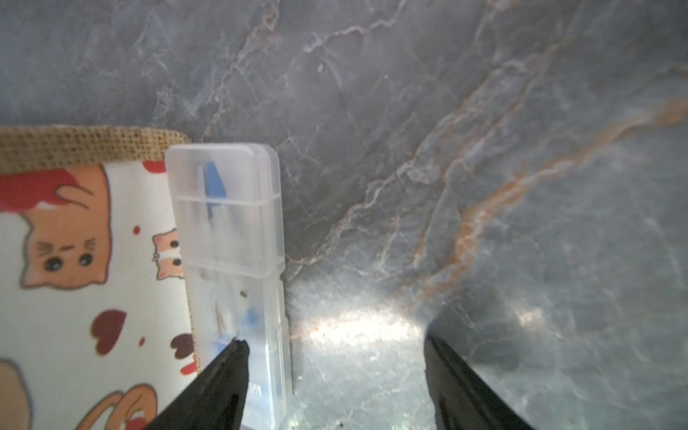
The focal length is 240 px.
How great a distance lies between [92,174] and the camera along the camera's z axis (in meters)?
0.085

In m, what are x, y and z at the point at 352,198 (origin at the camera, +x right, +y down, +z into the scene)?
(0.006, -0.006, 0.092)

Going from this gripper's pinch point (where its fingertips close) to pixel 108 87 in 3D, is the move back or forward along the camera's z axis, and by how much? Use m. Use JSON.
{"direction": "forward", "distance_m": 0.019}

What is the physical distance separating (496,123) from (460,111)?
0.036 ft

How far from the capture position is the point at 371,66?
0.259 ft

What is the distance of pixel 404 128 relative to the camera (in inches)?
3.17

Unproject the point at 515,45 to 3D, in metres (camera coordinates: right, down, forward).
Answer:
(0.050, -0.044, 0.067)

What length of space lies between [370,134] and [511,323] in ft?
0.260

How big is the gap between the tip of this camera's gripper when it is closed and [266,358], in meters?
0.035

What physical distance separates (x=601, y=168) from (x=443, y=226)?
1.72 inches

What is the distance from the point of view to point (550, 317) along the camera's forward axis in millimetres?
81

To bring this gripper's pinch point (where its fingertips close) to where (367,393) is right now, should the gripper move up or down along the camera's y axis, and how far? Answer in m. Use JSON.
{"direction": "down", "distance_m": 0.027}

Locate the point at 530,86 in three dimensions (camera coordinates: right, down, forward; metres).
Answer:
(0.055, -0.034, 0.068)

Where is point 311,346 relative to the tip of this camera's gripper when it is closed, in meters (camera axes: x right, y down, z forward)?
(-0.013, 0.008, 0.020)

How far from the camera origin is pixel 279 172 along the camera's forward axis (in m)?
0.098

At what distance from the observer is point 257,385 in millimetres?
114

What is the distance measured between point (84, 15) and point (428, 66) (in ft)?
0.498

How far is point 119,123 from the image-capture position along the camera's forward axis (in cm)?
11.8

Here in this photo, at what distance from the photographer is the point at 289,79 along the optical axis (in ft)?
0.289

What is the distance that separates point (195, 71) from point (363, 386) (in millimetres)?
148

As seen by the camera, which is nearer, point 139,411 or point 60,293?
point 60,293

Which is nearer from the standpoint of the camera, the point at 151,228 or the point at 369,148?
the point at 369,148

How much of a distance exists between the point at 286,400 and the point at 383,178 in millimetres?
120

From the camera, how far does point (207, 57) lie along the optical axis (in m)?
0.096

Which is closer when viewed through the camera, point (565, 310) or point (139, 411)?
point (565, 310)
